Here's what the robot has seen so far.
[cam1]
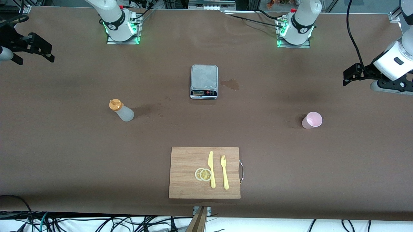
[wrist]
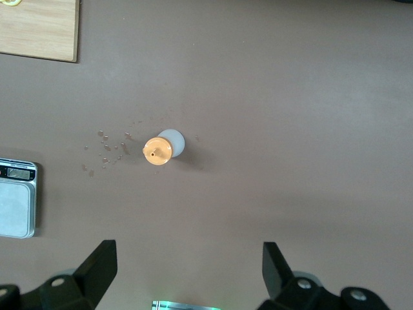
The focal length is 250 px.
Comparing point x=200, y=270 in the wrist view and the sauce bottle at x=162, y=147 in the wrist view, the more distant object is point x=200, y=270 in the wrist view.
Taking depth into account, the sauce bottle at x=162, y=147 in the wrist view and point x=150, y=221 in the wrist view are 11.0 inches apart.
